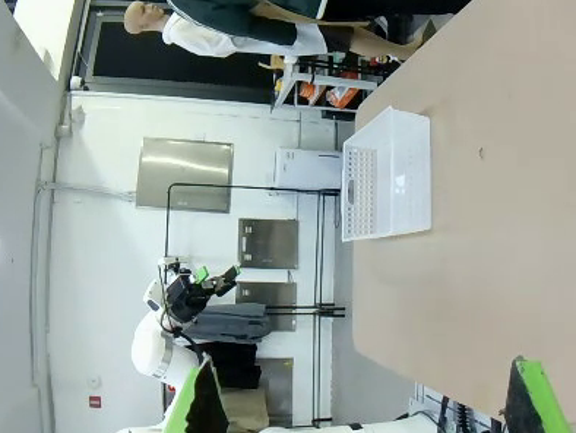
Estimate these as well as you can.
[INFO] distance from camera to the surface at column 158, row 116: 4244 millimetres
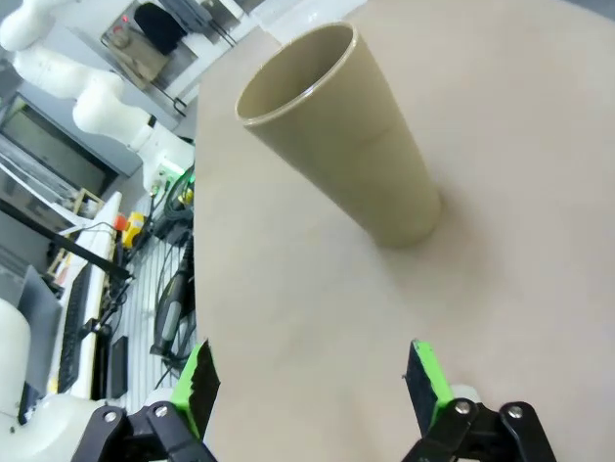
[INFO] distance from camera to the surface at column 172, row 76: 3651 millimetres
